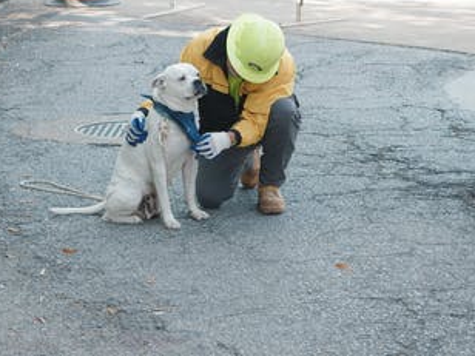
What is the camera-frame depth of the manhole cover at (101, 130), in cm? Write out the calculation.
Edge pixels: (74, 129), (125, 129)
Physical size across the line of sight ~ 32.6 cm
Size in the image = 125 - 74 = 51 px
Focal length ~ 1060 px
Depth = focal length * physical size / size in the image = 1060 * 32.6 / 51 = 677.6 cm
